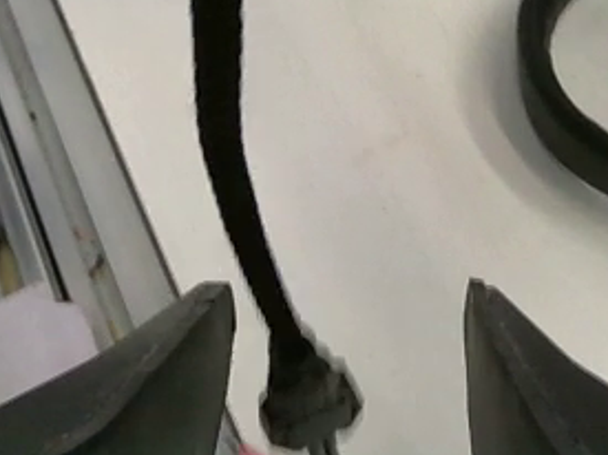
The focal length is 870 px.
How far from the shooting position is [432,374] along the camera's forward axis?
32.3 cm

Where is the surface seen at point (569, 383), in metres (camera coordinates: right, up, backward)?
(0.030, -0.018, -0.095)

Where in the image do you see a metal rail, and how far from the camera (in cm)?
(27, 175), 39.5 cm

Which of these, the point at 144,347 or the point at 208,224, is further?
the point at 208,224

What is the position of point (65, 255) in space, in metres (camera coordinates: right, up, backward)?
(-0.099, -0.011, -0.372)

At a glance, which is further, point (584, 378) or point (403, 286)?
point (403, 286)

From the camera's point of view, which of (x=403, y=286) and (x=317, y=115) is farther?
(x=317, y=115)

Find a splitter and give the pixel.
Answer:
[304, 396]

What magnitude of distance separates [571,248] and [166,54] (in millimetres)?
202

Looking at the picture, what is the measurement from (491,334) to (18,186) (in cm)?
30.9

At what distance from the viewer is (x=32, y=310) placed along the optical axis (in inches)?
13.78

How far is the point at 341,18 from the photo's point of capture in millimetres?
406

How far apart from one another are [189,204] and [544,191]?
0.15 m

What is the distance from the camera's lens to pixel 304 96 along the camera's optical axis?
387 millimetres

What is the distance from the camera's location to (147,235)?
368mm

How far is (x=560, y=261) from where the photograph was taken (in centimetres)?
33.9

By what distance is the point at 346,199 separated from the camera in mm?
360

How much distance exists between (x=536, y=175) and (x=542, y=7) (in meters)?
0.07

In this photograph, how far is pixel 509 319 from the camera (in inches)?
4.83
